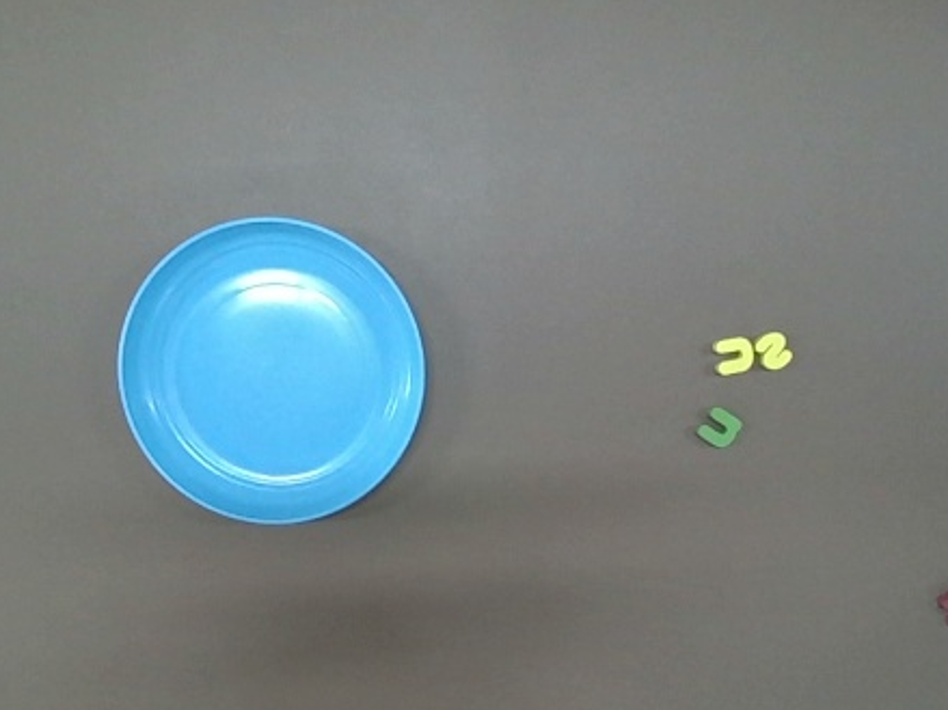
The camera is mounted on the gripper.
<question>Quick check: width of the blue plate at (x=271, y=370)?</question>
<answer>Roughly 19.8 cm</answer>
